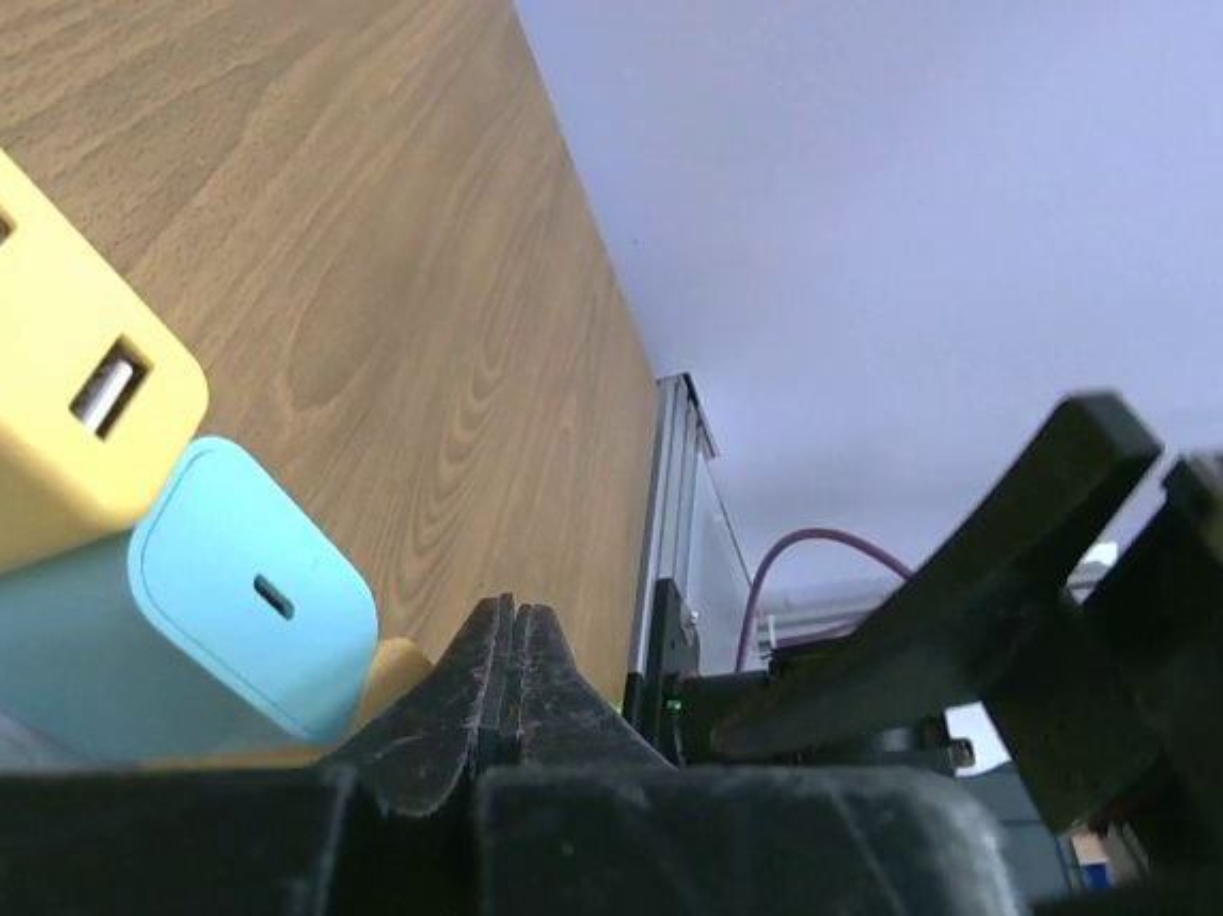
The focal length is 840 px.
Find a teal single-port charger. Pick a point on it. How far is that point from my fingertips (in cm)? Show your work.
Where the fingertips would meet: pixel (515, 615), depth ~ 14.9 cm
Teal single-port charger: pixel (212, 628), depth ~ 9.6 cm
Forward = object depth - fingertip depth = 9.6 - 14.9 = -5.3 cm
Right of the fingertips ~ -3.3 cm
Down from the fingertips ~ -0.4 cm
Straight-line distance = sqrt(forward**2 + right**2 + down**2) = sqrt((-5.3)**2 + (-3.3)**2 + (-0.4)**2) = 6.3 cm
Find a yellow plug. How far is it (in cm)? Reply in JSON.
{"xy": [33, 406], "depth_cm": 7.6}
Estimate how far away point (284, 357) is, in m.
0.23
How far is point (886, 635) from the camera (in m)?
0.19
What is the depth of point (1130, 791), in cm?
17.3
